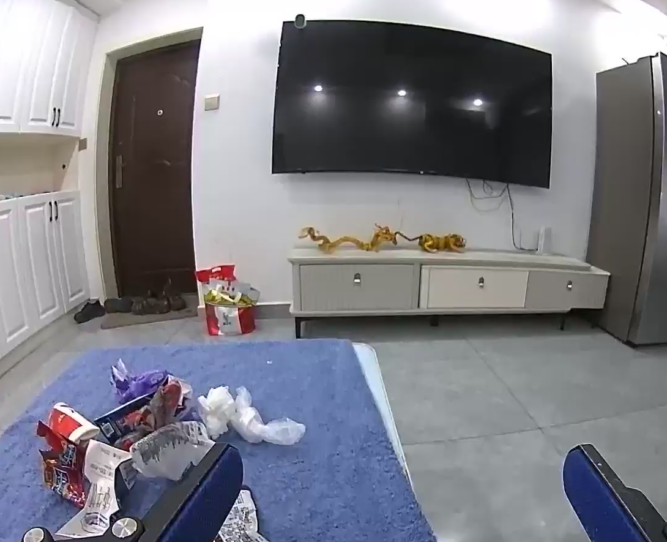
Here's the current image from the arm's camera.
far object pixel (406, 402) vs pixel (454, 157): pixel (454, 157)
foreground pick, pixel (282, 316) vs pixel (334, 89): pixel (334, 89)
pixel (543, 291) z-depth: 1.84 m
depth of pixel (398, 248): 2.00 m
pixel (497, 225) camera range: 2.05 m
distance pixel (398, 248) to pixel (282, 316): 0.76 m
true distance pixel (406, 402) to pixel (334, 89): 1.57 m
